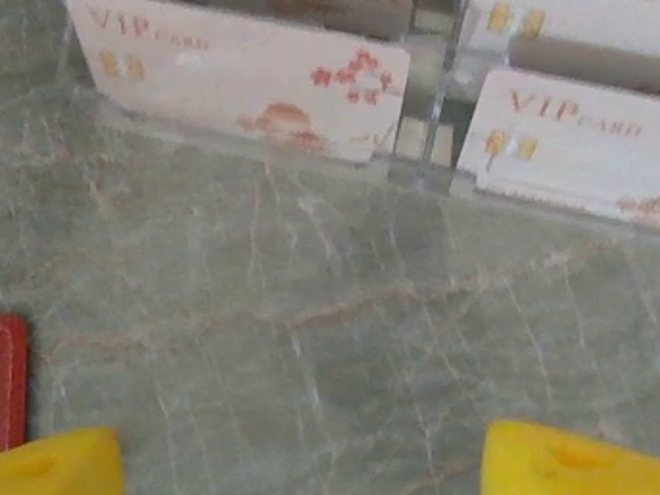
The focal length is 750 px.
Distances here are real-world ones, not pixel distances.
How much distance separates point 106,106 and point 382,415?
12.3 cm

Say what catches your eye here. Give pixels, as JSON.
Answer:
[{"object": "clear plastic stand", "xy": [440, 133]}]

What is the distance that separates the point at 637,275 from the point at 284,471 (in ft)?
0.373

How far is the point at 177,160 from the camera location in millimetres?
222

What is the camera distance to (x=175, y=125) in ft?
0.726

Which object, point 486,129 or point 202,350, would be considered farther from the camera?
point 202,350

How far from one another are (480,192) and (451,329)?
39mm

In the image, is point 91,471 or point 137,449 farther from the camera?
point 137,449

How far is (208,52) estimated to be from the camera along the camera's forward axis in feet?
0.593

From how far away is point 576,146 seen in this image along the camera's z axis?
0.184 meters

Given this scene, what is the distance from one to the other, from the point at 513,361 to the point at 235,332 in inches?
3.13

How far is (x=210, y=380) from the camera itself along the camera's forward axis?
223 mm

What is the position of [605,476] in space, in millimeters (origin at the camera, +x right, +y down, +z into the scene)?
(27, 23, 78)

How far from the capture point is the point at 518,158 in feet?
0.641

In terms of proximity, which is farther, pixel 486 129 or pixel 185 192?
pixel 185 192

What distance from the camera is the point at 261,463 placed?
0.731 ft

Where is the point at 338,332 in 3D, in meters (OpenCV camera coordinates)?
(0.002, 0.024, 0.220)

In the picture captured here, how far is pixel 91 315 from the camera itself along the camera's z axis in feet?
0.740
